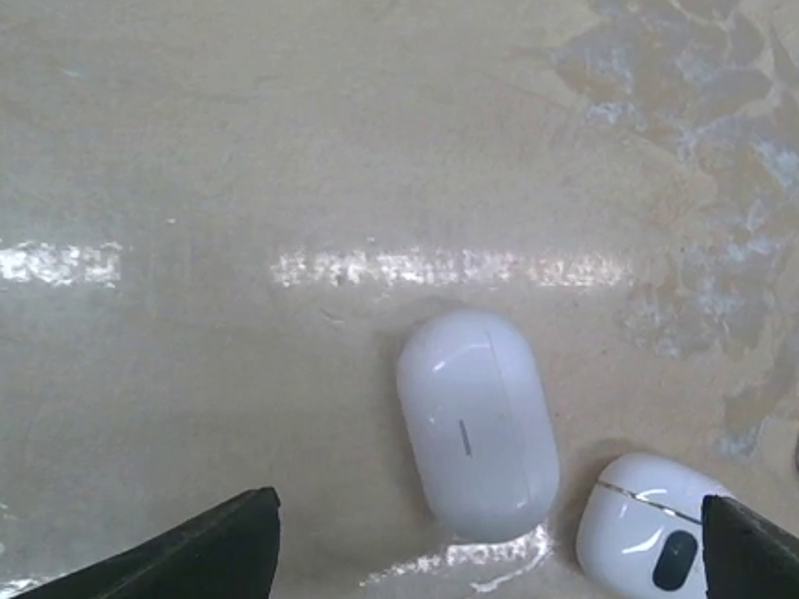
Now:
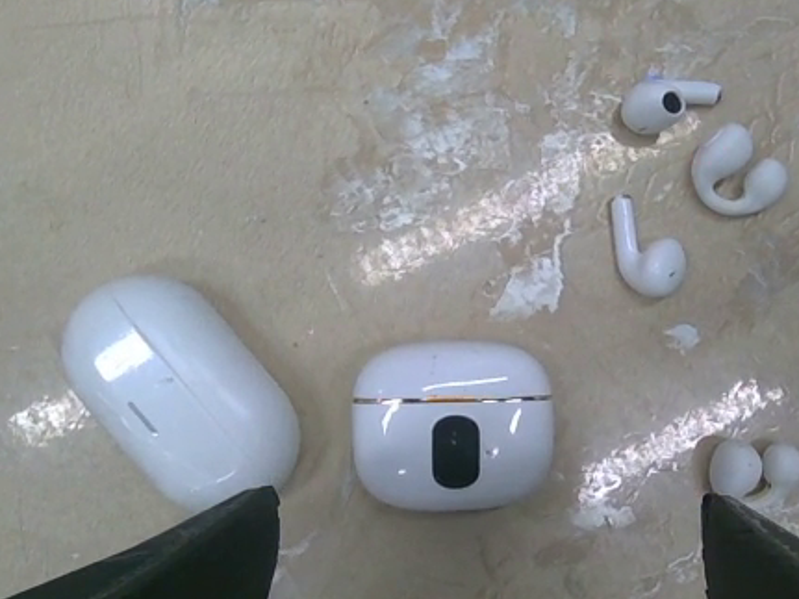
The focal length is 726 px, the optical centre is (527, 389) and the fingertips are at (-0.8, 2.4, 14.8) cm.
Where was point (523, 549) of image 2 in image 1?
out of view
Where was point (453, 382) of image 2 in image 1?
[688, 502]
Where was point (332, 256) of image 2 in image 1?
[613, 356]
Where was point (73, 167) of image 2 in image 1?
[453, 192]
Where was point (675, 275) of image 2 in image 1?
out of view
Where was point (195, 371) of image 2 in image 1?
[521, 416]
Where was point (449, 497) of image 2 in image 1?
[642, 592]
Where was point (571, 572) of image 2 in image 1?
out of view
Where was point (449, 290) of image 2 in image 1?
[681, 421]
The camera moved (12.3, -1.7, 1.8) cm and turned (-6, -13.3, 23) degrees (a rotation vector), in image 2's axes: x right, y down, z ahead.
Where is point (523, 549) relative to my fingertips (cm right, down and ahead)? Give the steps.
Same point in image 1: out of view, so can't triangulate
Estimated depth ~ 21.3 cm
Right of the camera = (x - centre x) * depth / focal length = (523 - 527) * 21.3 / 726 = -0.1 cm
Down from the camera = (y - centre y) * depth / focal length = (549 - 389) * 21.3 / 726 = 4.7 cm
Offset = (right, down, depth) - fingertips = (-0.1, 4.7, 21.3) - (-0.8, 2.4, 14.8) = (0.7, 2.3, 6.5) cm
Between the fingers? no
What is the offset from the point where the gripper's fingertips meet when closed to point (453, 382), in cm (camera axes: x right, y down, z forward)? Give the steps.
Same point in image 1: (688, 502)
Lens distortion: small
Without the rotation = (688, 502) rotated by (6, 13.3, -23) degrees = (892, 320)
Parallax in x = 892 - 453 = 439 px
Pixels from centre = 892 - 527 = 365 px
Depth = (focal length * move right - pixels from centre * move ahead) / parallax = (726 * 12.3 - 365 * 1.8) / 439 = (8929.8 - 657) / 439 = 8272.8 / 439 = 18.8 cm
Right of the camera = (x - centre x) * depth / focal length = (453 - 527) * 18.8 / 726 = -1.9 cm
Down from the camera = (y - centre y) * depth / focal length = (382 - 389) * 18.8 / 726 = -0.2 cm
Offset = (right, down, depth) - fingertips = (-1.9, -0.2, 18.8) - (-0.8, 2.4, 14.8) = (-1.1, -2.6, 4.0) cm
Between the fingers? no
